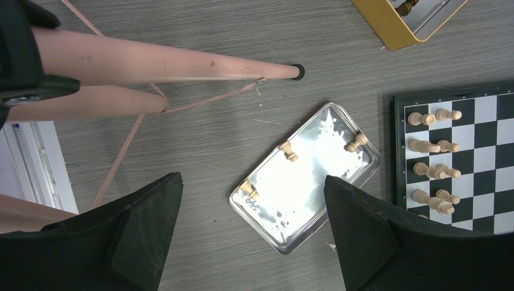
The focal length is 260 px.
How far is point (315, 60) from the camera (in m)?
0.338
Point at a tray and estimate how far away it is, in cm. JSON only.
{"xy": [286, 214], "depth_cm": 36.1}
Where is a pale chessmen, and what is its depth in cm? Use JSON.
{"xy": [416, 118], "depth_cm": 33.6}
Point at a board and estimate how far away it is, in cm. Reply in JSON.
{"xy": [480, 131], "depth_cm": 36.6}
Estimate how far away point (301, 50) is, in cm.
33.4
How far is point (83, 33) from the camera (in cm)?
29.9
